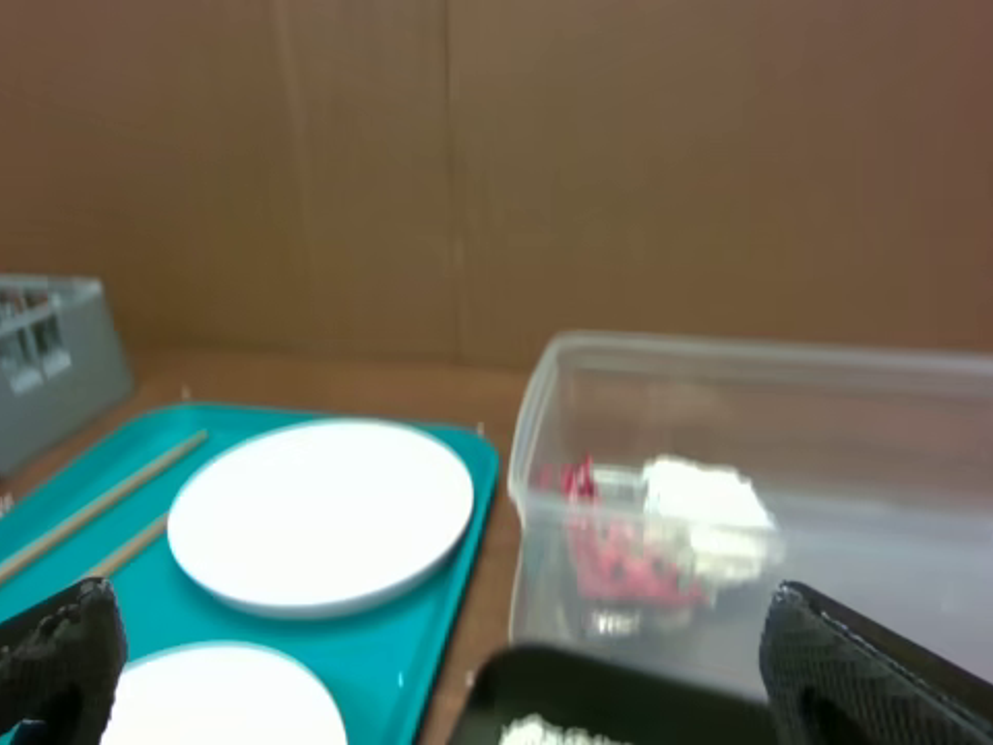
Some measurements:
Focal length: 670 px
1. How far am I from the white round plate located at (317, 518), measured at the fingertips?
34.3cm
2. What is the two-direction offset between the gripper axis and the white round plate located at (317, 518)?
left: 7.8cm; down: 19.0cm
